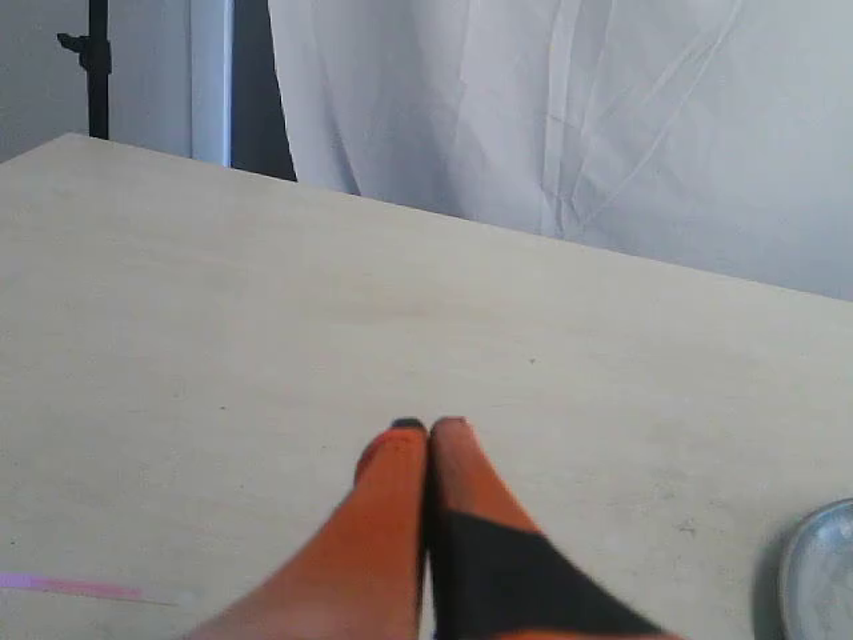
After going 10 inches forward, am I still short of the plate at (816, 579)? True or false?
False
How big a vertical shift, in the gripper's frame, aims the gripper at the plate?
Down by 7.3 inches
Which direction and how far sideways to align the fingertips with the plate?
Right by 7.8 inches
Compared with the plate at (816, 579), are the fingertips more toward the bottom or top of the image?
Top
